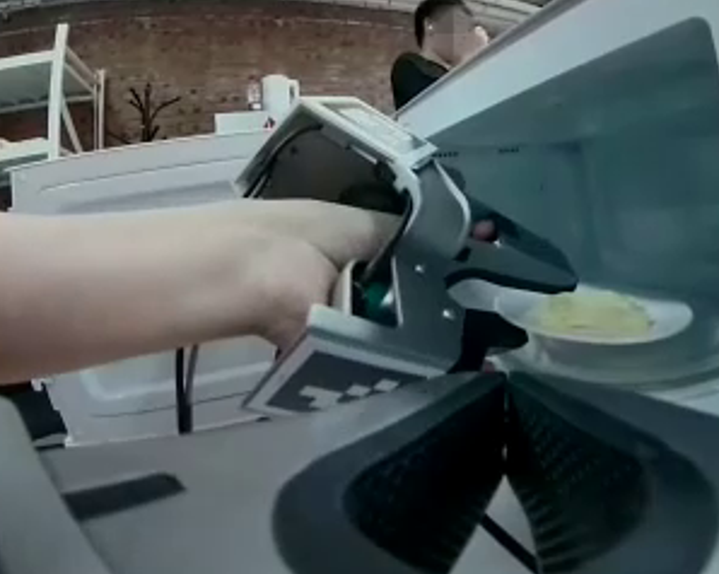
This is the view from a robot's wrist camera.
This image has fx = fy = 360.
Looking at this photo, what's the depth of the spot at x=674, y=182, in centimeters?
25.6 centimeters

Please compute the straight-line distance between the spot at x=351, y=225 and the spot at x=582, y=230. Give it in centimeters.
34.6 centimeters

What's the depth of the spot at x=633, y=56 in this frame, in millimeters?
78 millimeters

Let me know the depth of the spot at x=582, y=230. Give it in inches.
14.6 inches

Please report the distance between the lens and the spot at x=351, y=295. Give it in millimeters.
130 millimeters

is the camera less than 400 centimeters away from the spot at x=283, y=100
yes

